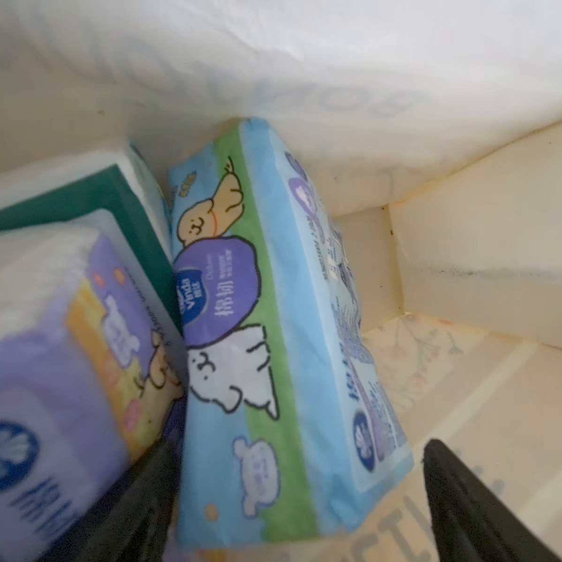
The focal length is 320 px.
What is the distance that the fingertips are from the green-white pack @ 73,204 in cm?
10.0
Which way is the blue-green tissue pack @ 277,341 from the fingertips, left or right, and how far in cm? Positive means right.
-0.8
By how much should the gripper move forward to bring its tips level with the blue-green tissue pack @ 277,341 in cm?
1.5
